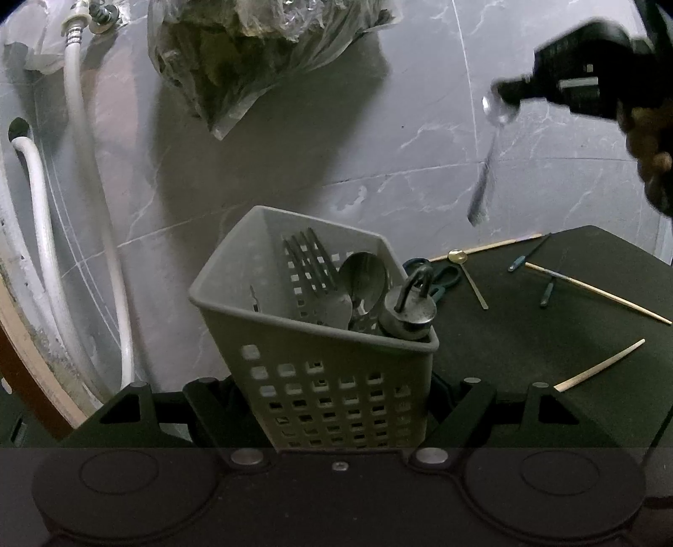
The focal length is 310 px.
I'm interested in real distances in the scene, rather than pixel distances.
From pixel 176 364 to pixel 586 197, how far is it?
0.82m

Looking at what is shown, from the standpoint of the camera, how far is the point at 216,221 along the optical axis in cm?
37.7

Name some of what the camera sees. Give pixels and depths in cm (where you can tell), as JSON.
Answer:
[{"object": "fork", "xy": [313, 269]}, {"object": "plastic bag", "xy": [252, 55], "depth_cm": 18.5}, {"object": "dark table", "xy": [547, 336], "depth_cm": 27.5}, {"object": "gold spoon", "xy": [462, 269], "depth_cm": 42.3}, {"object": "padlock", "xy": [410, 311]}, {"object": "steel spoon", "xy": [363, 277]}]

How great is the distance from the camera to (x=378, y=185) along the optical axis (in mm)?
397

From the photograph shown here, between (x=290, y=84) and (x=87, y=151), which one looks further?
(x=290, y=84)

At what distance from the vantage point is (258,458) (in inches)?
2.27

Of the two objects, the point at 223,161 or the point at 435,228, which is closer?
the point at 223,161

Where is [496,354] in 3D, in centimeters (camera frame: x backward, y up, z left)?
(-27.4, -6.5, -15.2)

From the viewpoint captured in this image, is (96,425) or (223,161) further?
(223,161)

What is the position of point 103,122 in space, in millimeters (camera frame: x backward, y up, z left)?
(-278, 214, 306)

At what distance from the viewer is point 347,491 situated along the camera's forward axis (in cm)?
4.9

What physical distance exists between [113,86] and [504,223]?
611 mm

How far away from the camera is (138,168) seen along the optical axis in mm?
320

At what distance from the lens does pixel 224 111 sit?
228 millimetres

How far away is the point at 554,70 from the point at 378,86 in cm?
23.8

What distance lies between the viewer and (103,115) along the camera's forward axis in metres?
0.27

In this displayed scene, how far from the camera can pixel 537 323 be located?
296mm

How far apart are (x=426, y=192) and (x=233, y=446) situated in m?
0.41
